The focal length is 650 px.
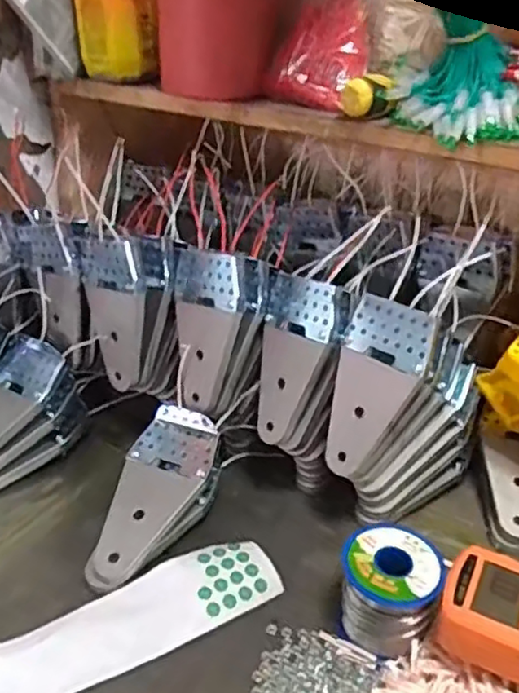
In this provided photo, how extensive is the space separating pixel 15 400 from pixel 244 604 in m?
0.258

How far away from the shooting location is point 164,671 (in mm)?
423

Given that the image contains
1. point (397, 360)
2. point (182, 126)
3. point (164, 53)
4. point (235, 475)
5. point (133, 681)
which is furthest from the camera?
point (182, 126)

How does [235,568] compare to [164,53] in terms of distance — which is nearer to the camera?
[235,568]

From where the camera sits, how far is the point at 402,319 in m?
0.472

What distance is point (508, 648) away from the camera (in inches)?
15.03

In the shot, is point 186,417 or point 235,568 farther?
point 186,417

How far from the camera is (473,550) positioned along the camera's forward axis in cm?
43.4

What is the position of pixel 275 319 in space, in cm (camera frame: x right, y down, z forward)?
(1.4, -2.3, 54.0)

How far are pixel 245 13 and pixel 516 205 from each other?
13.27 inches

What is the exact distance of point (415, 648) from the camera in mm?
418

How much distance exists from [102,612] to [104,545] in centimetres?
4.7

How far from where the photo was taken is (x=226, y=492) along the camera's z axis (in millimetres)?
567

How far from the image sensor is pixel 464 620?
1.291ft

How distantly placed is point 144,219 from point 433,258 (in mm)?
324

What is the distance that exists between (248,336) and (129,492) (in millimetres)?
155

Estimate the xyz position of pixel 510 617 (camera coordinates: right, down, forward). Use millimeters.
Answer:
(150, 162, 392)

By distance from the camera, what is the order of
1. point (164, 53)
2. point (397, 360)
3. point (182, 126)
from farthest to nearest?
point (182, 126) > point (164, 53) > point (397, 360)

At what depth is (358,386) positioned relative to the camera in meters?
0.490

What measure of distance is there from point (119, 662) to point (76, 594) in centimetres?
6.3

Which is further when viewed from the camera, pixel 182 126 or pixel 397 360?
pixel 182 126

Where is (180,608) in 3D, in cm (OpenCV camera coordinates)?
(-5.5, 18.2, 45.6)

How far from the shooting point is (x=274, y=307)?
0.539 meters
